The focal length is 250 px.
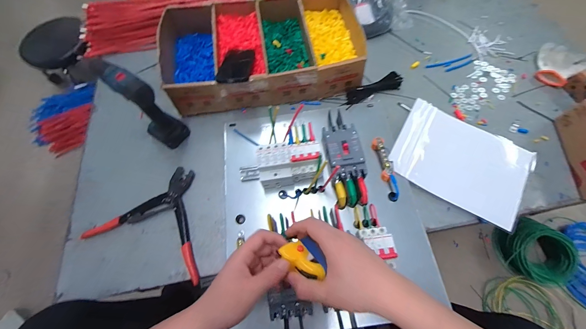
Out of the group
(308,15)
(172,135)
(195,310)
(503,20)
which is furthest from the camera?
(503,20)

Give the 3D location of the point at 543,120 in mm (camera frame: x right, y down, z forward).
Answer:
(669, -117, 662)

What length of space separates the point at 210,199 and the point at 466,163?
0.607 meters

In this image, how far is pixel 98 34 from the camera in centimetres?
76.1

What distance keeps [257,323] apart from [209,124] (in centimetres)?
48.0

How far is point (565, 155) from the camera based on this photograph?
0.620 metres

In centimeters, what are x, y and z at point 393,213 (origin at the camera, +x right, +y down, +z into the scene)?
(22.5, 11.0, 55.6)

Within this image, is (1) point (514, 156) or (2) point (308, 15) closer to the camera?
(1) point (514, 156)

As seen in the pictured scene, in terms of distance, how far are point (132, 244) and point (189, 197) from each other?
15.1cm

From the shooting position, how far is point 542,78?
714 mm

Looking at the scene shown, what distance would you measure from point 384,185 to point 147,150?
1.918ft

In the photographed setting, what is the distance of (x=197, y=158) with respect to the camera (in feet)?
2.042

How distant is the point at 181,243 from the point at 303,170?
0.308 metres

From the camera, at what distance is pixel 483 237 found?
0.966 m

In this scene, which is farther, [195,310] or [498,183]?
[498,183]

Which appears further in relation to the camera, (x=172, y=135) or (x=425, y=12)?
(x=425, y=12)

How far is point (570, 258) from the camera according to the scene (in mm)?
851

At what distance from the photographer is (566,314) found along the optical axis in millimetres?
843

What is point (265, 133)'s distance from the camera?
650mm

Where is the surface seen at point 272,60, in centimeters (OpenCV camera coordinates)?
(-5.8, -29.6, 70.6)

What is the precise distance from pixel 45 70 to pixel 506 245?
2.106m

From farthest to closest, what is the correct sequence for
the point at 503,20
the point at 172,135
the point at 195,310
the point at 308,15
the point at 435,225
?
the point at 503,20, the point at 308,15, the point at 172,135, the point at 435,225, the point at 195,310

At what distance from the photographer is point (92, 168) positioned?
0.594m
